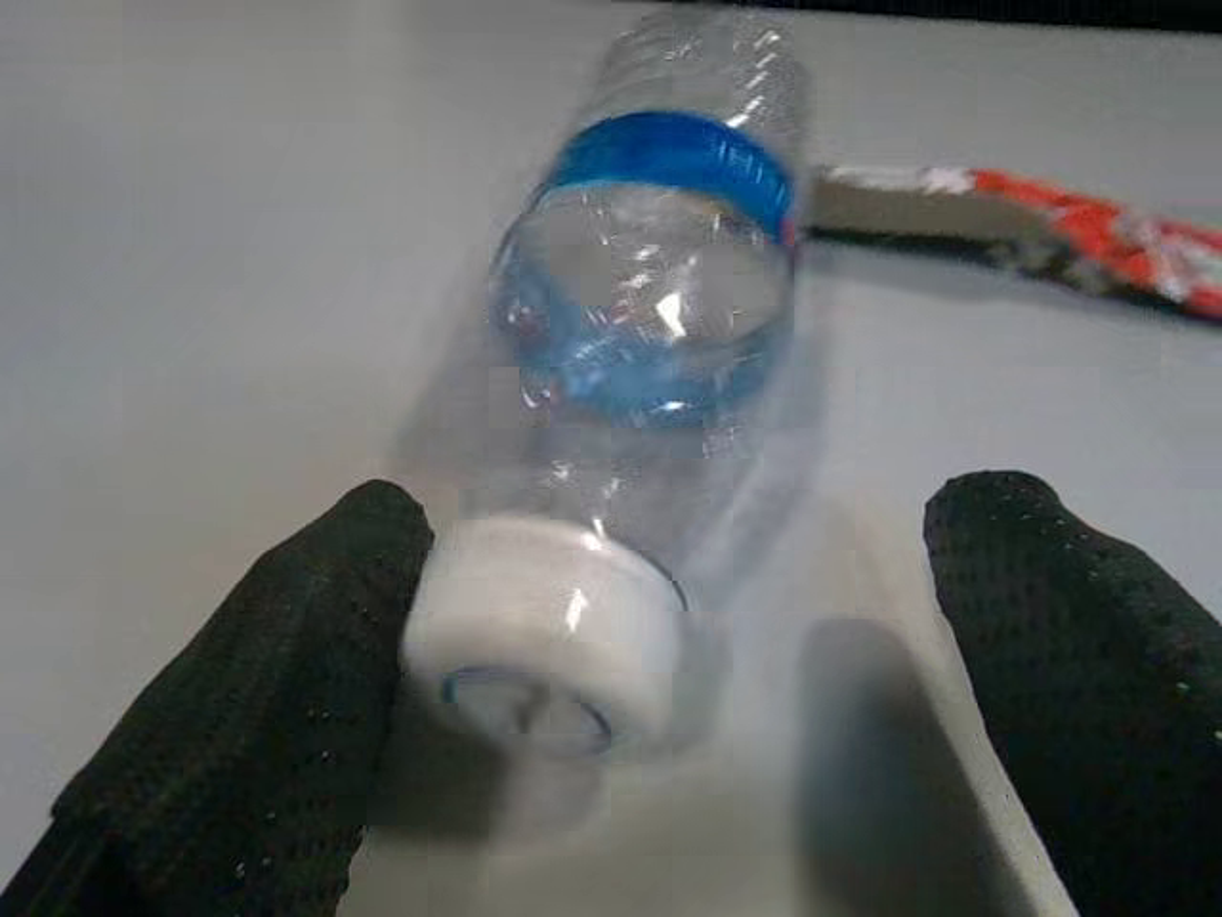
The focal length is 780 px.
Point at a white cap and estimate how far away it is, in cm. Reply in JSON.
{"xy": [545, 631], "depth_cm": 6.5}
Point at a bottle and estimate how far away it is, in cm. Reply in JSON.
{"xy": [642, 297], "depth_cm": 10.0}
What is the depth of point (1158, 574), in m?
0.066
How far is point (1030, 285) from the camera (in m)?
0.180
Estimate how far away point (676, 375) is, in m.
0.098
